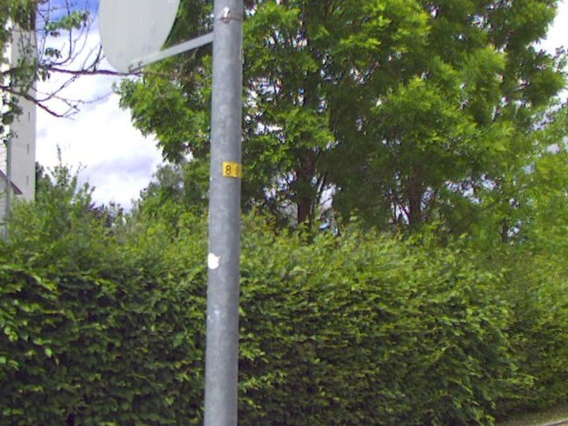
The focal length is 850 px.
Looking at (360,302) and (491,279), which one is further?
(491,279)

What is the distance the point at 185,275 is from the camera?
672 centimetres

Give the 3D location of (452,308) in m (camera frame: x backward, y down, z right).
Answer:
(-9.91, 1.05, 1.87)

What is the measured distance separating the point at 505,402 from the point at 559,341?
1772mm

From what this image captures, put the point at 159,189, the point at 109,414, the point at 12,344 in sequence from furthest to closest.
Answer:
the point at 159,189 → the point at 109,414 → the point at 12,344

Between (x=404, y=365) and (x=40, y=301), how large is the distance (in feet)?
15.1

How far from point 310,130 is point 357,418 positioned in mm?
3826

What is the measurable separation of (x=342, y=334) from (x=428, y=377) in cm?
176

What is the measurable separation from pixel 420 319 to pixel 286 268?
90.4 inches

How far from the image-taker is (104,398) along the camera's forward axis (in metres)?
6.03

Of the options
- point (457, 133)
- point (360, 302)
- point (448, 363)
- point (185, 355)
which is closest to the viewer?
point (185, 355)

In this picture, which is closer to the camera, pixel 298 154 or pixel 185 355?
pixel 185 355

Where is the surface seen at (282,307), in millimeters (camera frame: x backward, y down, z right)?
(-7354, 780, -20)

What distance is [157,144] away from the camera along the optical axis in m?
11.1

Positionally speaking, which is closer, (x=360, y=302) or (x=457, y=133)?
(x=360, y=302)

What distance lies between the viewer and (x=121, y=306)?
607cm

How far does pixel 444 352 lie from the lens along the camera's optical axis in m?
9.47

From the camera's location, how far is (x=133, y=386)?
6.16m

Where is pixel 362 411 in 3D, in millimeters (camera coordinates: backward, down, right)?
(-8558, 1911, 774)

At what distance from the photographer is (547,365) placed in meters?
12.2

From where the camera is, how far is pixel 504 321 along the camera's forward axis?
10372 millimetres

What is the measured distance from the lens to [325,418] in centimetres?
813

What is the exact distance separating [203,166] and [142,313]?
4.91 m
